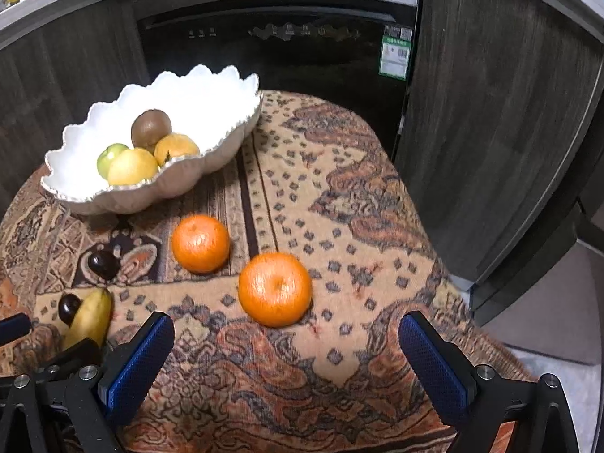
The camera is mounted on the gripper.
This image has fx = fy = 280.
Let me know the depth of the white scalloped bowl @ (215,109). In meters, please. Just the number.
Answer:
0.344
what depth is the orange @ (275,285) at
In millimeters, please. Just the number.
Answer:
163
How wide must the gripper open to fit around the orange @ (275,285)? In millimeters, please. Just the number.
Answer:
46
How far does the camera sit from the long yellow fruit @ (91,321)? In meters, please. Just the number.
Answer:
0.163
